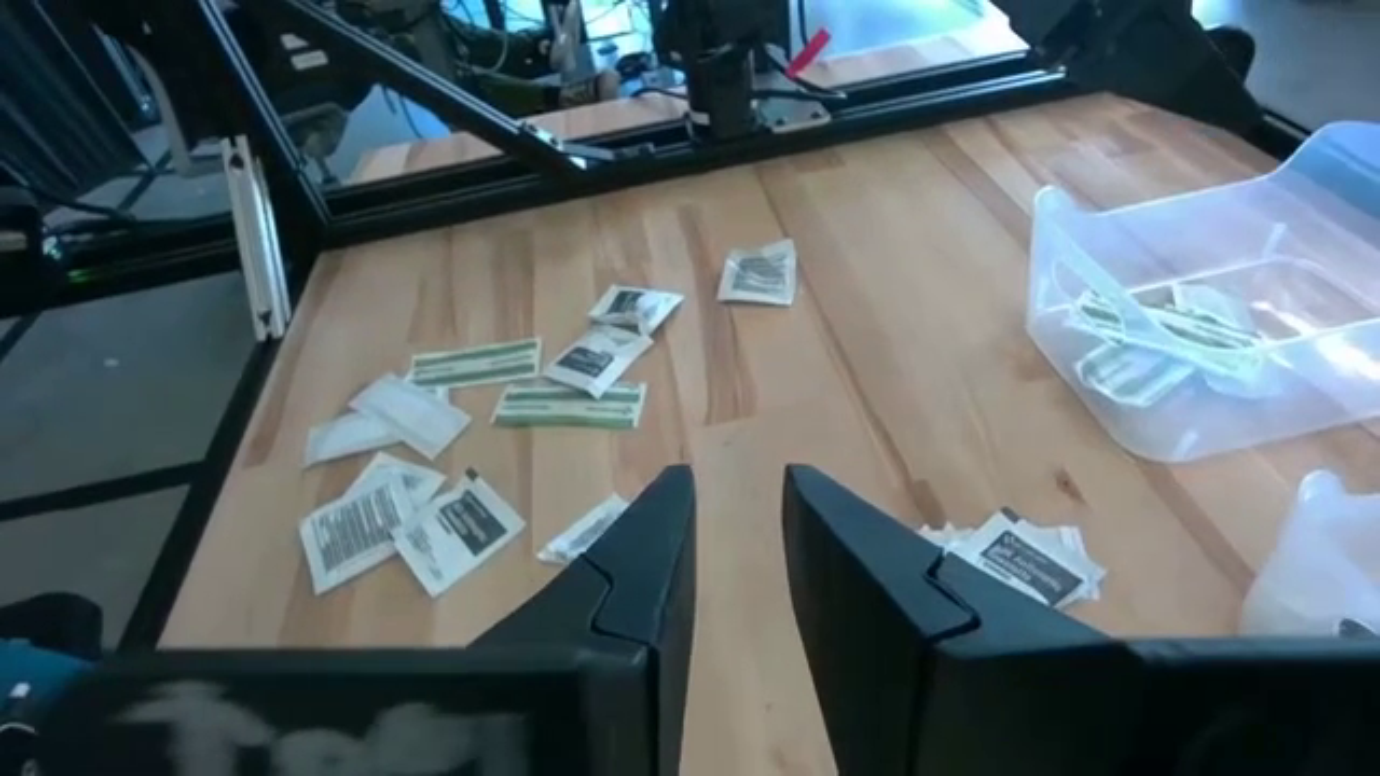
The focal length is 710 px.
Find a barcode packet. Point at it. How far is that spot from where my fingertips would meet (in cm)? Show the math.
Where the fingertips would meet: pixel (754, 503), depth ≈ 10.9 cm
Barcode packet: pixel (760, 270), depth ≈ 48.1 cm
Ahead = object depth - fingertip depth = 48.1 - 10.9 = 37.2 cm
Right of the fingertips ≈ 4.0 cm
Down from the fingertips ≈ -9.6 cm
Straight-line distance = √(ahead² + right² + down²) = √(37.2² + 4.0² + (-9.6)²) = 38.6 cm
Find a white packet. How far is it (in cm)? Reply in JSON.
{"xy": [596, 358], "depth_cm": 43.6}
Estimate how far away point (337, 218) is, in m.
0.583
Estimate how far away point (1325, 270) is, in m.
0.405
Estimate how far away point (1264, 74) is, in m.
0.552
